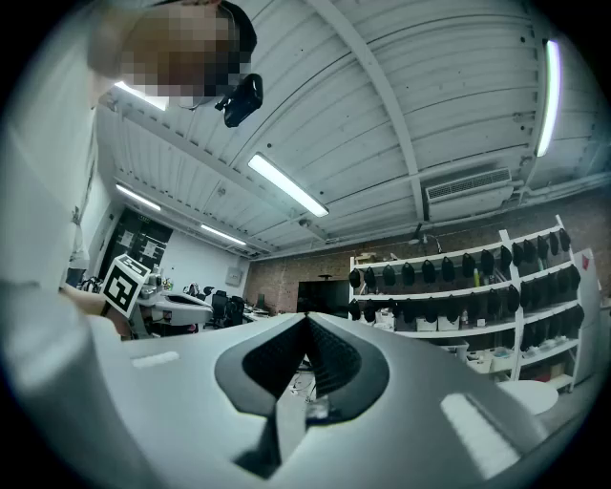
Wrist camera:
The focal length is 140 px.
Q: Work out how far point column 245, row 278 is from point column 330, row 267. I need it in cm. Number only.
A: 371.1
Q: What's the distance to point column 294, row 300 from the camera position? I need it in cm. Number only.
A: 336.1
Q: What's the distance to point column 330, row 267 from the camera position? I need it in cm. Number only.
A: 303.6
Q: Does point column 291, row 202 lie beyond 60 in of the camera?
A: Yes.
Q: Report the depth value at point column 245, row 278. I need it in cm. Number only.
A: 522.6
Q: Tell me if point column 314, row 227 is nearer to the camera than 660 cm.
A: Yes.
